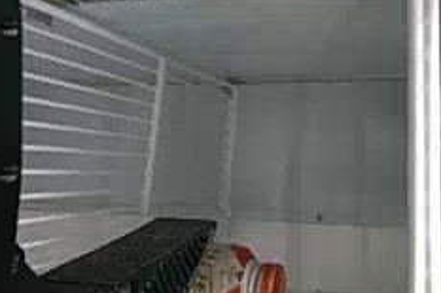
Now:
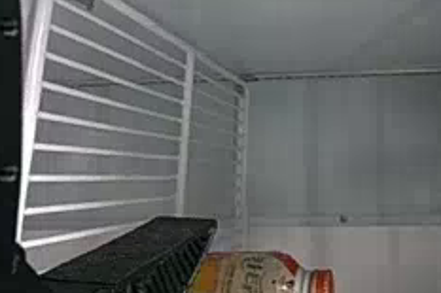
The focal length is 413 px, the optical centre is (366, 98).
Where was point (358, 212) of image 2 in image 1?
[336, 211]
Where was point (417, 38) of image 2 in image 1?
[371, 48]
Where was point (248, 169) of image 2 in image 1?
[236, 165]
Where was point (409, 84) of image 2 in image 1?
[388, 89]
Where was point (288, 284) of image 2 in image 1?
[237, 275]
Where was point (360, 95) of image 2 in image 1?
[340, 99]
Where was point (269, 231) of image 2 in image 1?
[250, 224]
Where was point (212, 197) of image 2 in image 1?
[202, 190]
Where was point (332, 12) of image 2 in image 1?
[273, 25]
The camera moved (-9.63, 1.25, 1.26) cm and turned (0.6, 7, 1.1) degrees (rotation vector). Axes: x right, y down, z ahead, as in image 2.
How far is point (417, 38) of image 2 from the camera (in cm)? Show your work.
Same point in image 1: (371, 48)
Lens distortion: small
Without the rotation = (371, 48) rotated by (-0.6, -7, -1.1) degrees = (319, 52)
Shift in x = 319 − 417 = -98 px
Pixels from centre = 319 − 366 = -47 px
Depth = (focal length × move right − pixels from centre × move ahead) / shift = (413 × (-9.63) − (-47) × 1.26) / (-98) = (-3977.19 − (-59.22)) / (-98) = -3917.97 / (-98) = 40.0 cm
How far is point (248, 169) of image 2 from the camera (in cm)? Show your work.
Same point in image 1: (236, 165)
Lens distortion: small
Without the rotation = (236, 165) rotated by (-0.6, -7, -1.1) degrees = (179, 176)
Shift in x = 179 − 248 = -69 px
Pixels from centre = 179 − 366 = -187 px
Depth = (focal length × move right − pixels from centre × move ahead) / shift = (413 × (-9.63) − (-187) × 1.26) / (-69) = (-3977.19 − (-235.62)) / (-69) = -3741.57 / (-69) = 54.2 cm
